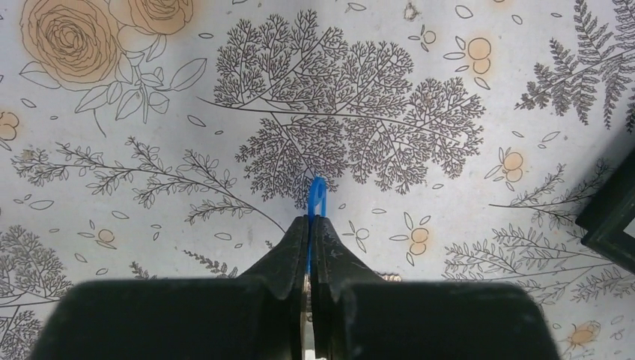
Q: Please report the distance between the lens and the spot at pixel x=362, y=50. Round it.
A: 0.14 metres
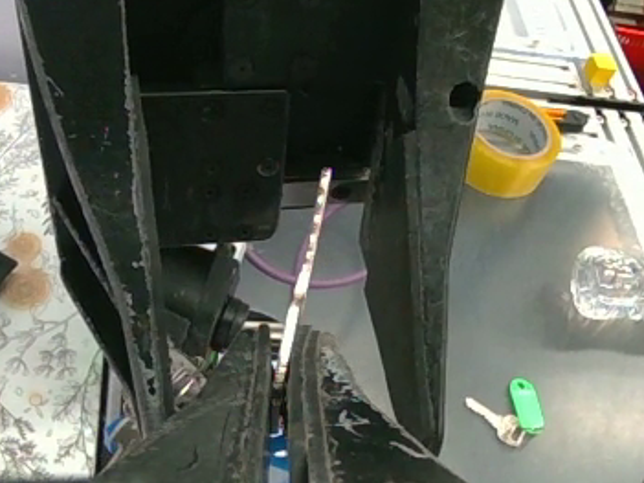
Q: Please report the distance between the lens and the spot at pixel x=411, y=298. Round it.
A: 0.17 metres
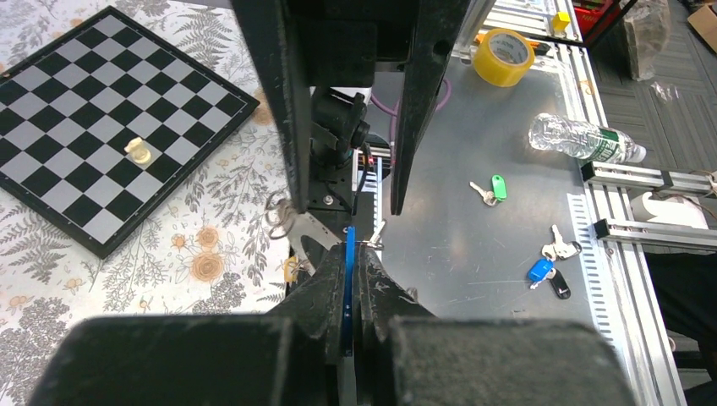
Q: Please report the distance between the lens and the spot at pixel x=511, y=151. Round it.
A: 0.66 metres
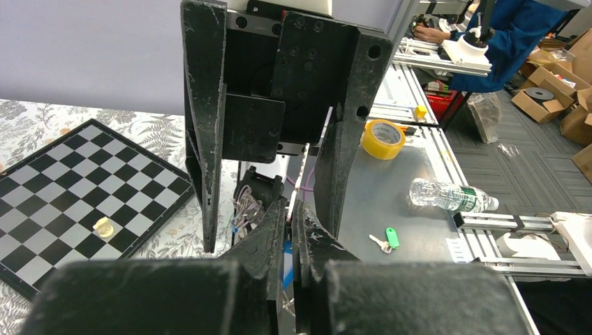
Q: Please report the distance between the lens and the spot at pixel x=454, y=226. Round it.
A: 0.70 metres
